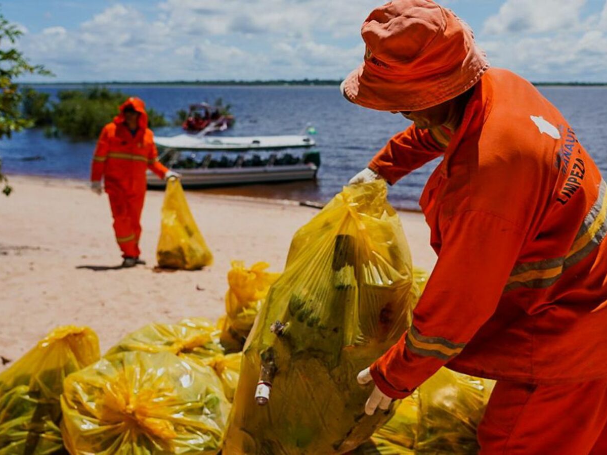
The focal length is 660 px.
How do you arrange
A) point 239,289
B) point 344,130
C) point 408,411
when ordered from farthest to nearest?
point 344,130 → point 239,289 → point 408,411

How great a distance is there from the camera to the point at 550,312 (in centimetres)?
155

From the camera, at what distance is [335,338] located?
6.62 feet

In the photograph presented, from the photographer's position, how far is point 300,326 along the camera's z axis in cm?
204

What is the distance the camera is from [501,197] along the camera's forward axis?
1.38 meters

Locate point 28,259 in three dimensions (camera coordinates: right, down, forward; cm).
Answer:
(-258, 30, 624)

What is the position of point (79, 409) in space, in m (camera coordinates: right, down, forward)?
(-0.83, 0.67, 2.46)

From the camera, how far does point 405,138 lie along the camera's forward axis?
2.16 metres

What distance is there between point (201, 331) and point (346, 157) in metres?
22.6

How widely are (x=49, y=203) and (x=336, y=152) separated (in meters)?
16.8

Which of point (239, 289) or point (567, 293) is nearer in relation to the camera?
point (567, 293)

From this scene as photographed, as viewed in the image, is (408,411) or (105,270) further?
(105,270)

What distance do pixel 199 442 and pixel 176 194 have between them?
372 cm

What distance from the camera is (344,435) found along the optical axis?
2044mm

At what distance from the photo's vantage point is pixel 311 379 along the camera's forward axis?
202 cm

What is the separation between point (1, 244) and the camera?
7303mm

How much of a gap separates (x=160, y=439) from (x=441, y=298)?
53.5 inches

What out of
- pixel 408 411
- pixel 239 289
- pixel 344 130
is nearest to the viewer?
pixel 408 411

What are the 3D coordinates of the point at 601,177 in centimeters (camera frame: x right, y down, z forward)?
(76, -13, 168)

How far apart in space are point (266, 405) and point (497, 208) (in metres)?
1.02

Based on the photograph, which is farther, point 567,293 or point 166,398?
point 166,398

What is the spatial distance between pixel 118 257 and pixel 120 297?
212cm

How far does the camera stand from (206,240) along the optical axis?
812 cm
